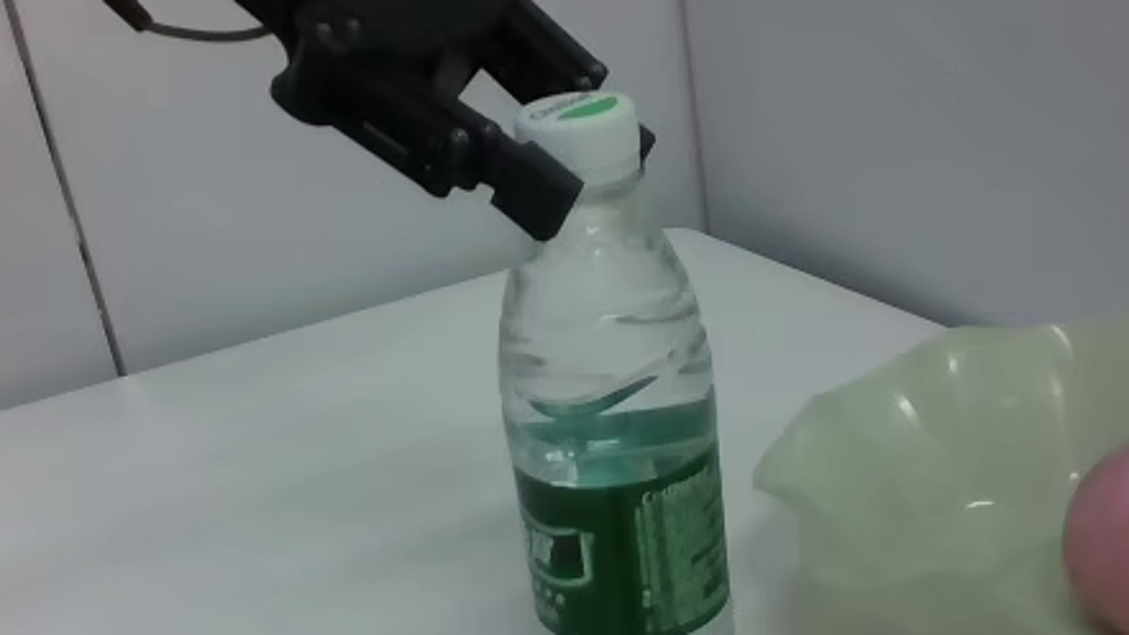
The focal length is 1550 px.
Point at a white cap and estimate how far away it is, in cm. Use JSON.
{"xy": [584, 129], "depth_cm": 40.8}
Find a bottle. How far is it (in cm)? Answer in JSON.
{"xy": [602, 354], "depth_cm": 42.5}
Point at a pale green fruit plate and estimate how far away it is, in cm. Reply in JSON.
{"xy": [928, 477], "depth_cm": 53.9}
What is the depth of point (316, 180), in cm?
86.4
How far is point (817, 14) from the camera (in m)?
0.77
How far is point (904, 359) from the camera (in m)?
0.55
